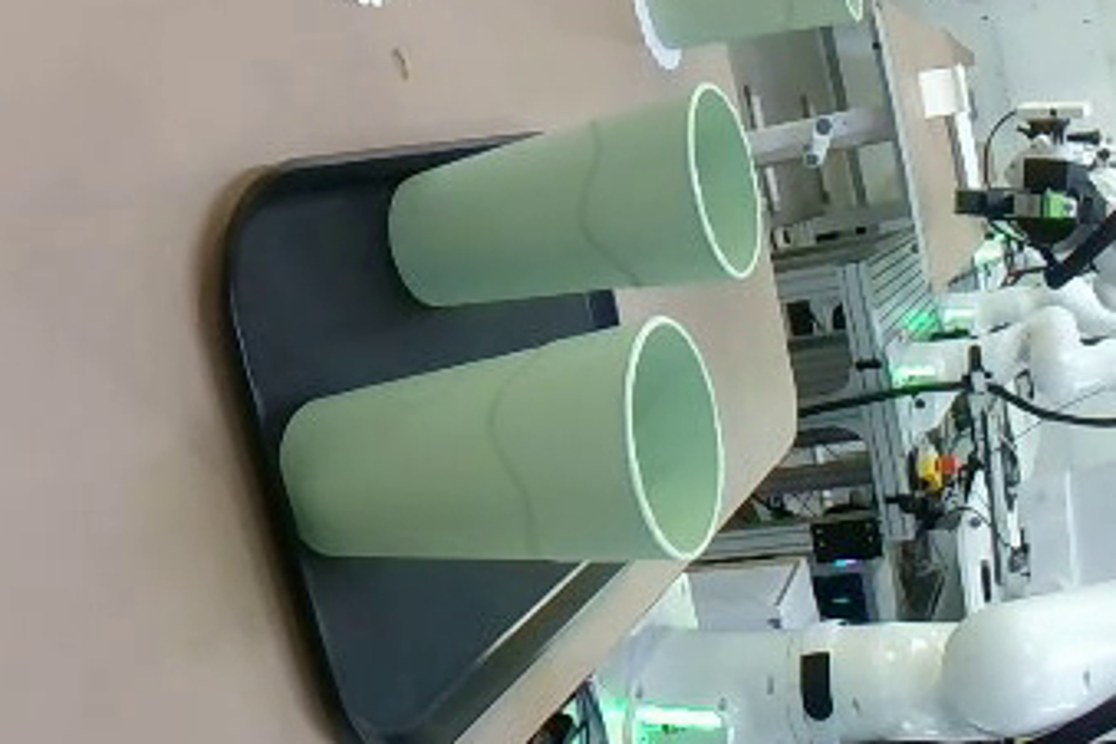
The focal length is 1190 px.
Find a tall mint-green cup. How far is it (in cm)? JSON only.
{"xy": [571, 449], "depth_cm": 39.3}
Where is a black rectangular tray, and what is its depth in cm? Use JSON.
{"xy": [416, 640], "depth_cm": 53.0}
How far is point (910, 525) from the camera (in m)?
2.187
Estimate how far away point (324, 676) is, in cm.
46.8
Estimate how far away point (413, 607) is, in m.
0.529
